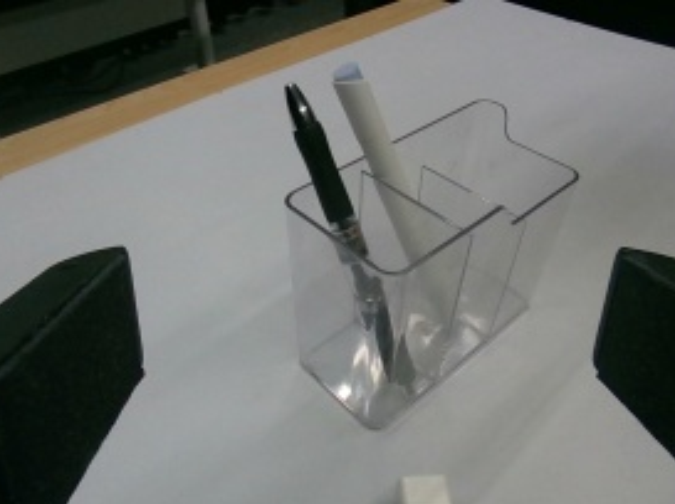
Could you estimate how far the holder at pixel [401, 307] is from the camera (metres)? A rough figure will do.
0.19 metres
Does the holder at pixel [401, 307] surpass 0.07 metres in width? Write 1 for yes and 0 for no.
1
